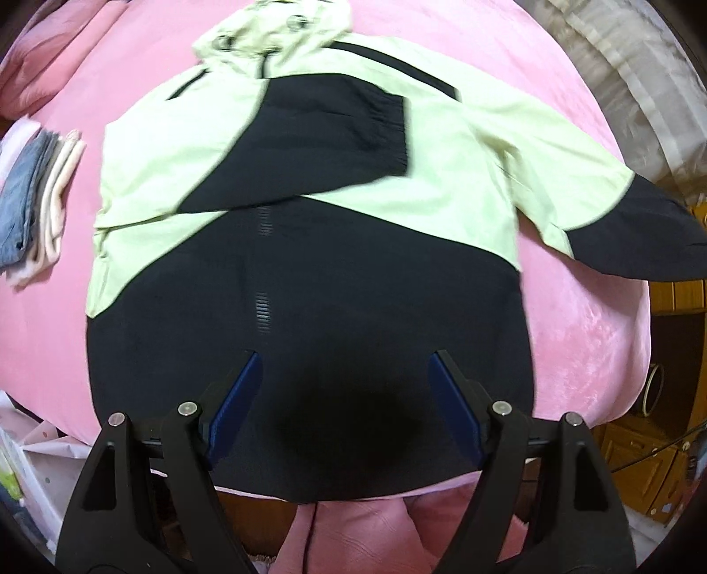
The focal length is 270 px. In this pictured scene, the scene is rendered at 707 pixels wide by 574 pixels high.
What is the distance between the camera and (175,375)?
0.810 feet

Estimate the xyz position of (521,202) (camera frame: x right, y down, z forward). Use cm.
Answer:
(21.7, -10.4, 28.3)

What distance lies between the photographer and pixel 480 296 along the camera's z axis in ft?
0.904

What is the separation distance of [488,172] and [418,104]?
12.8cm

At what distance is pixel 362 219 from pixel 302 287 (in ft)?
0.299

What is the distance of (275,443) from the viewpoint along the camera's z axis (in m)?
0.239

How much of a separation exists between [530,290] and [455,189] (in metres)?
0.156

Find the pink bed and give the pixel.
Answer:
(588, 336)

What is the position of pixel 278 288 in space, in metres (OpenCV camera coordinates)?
(-0.068, 0.003, 0.256)

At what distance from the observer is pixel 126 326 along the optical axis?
25.3 cm

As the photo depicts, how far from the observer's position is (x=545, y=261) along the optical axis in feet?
0.954

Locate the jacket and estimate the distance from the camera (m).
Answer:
[309, 274], 0.259 m

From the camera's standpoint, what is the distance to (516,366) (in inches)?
10.43

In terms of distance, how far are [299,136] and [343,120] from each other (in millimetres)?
59

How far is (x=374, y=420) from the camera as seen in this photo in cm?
24.1

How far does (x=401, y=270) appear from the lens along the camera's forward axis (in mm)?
267
